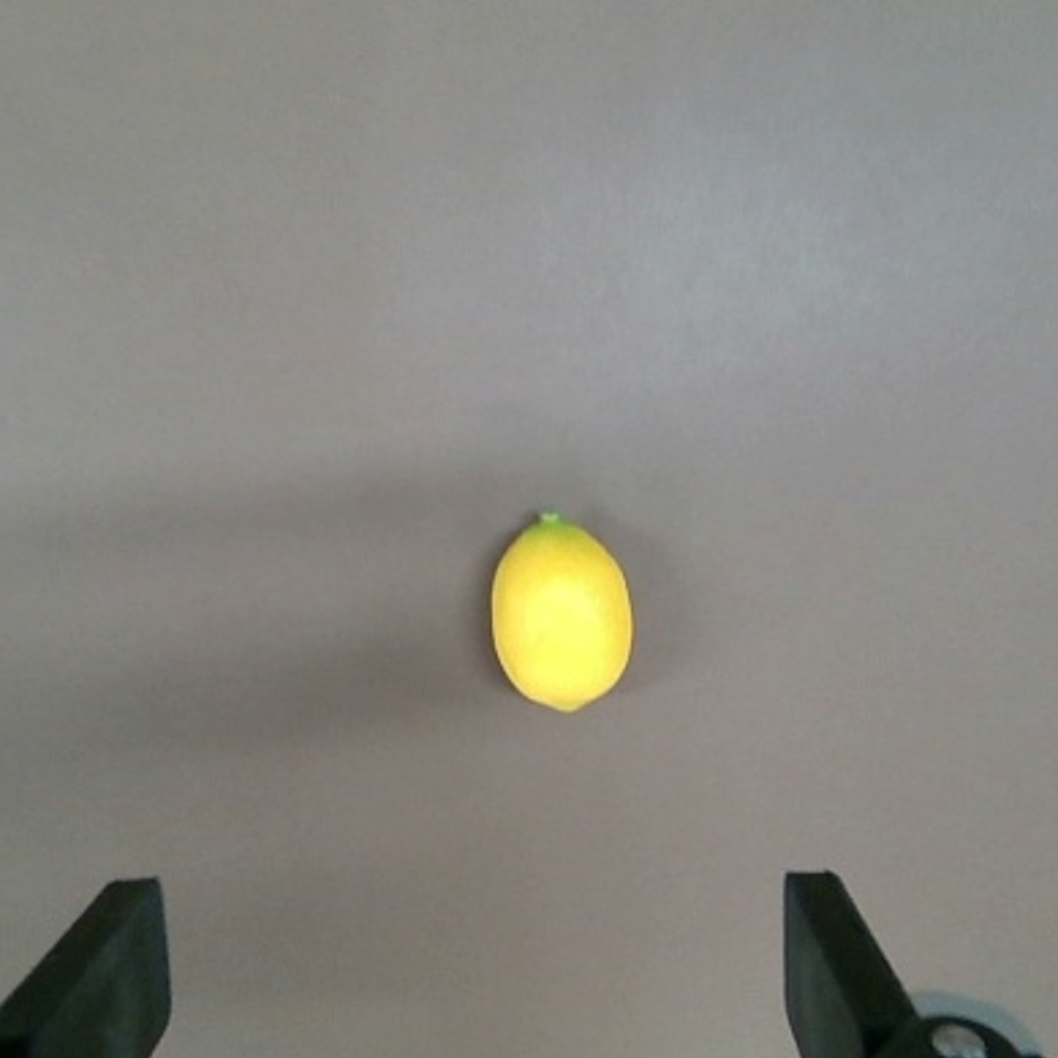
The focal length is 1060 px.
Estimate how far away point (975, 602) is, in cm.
50.8
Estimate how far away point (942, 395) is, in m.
0.49
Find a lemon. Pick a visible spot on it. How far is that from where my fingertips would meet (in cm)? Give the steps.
Where the fingertips would meet: pixel (478, 890), depth: about 16.4 cm
Lemon: pixel (561, 605), depth: about 45.7 cm
Ahead = object depth - fingertip depth = 45.7 - 16.4 = 29.3 cm
Right of the fingertips: about 1.7 cm
Down from the fingertips: about -1.8 cm
Total distance = sqrt(ahead^2 + right^2 + down^2) = sqrt(29.3^2 + 1.7^2 + (-1.8)^2) = 29.4 cm
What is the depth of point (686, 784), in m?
0.52
